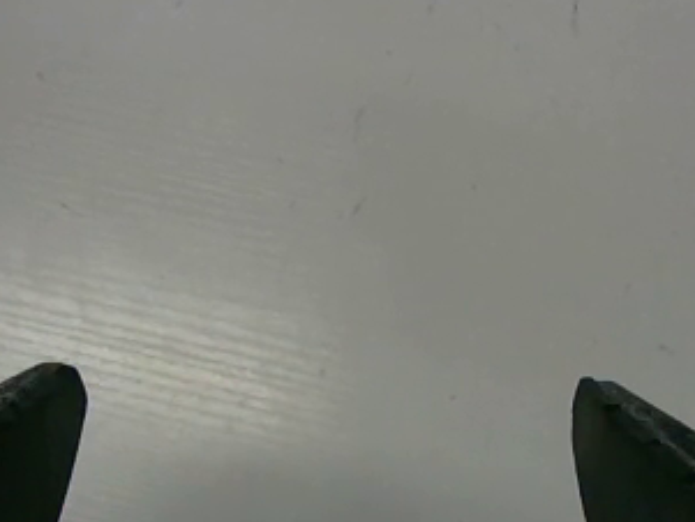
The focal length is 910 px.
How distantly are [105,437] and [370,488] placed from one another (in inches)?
4.13

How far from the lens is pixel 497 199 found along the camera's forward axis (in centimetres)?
38.5

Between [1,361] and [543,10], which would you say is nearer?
[1,361]

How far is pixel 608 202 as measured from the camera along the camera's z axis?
391 millimetres

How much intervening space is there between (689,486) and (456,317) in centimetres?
27.8

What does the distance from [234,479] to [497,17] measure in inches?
8.94

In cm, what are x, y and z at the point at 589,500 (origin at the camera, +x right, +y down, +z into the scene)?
(3.7, 3.6, 13.6)

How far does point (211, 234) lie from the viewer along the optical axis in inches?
14.49

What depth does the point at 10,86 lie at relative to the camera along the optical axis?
0.370 meters

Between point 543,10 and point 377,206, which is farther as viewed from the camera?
point 543,10

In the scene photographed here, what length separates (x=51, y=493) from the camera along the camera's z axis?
0.138m

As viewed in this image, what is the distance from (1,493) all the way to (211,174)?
10.34 inches

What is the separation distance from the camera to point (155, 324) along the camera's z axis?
1.176ft

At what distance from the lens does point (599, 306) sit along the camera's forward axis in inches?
15.02

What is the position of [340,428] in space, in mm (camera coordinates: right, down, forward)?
(-3, 67, 359)

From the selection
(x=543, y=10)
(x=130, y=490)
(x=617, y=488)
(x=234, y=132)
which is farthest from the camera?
(x=543, y=10)

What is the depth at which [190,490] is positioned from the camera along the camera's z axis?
0.348 meters

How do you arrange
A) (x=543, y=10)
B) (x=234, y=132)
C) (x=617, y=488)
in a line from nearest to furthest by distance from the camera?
(x=617, y=488)
(x=234, y=132)
(x=543, y=10)

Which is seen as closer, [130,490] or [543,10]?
[130,490]

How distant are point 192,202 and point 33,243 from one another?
0.064m

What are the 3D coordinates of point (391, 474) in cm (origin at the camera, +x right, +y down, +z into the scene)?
(1.7, 8.5, 35.8)

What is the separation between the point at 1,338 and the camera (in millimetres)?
350

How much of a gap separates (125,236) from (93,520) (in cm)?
11.1
